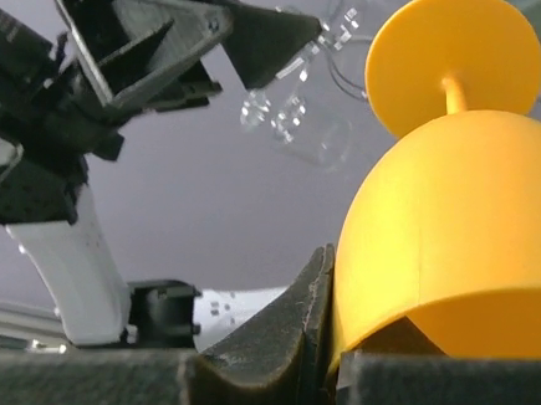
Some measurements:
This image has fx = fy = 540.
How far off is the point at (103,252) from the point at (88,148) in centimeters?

14.1 centimeters

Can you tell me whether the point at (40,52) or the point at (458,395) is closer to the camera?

The point at (458,395)

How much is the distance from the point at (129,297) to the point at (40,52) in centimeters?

30.3 centimeters

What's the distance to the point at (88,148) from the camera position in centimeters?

43.5 centimeters

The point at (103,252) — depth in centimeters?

54.3 centimeters

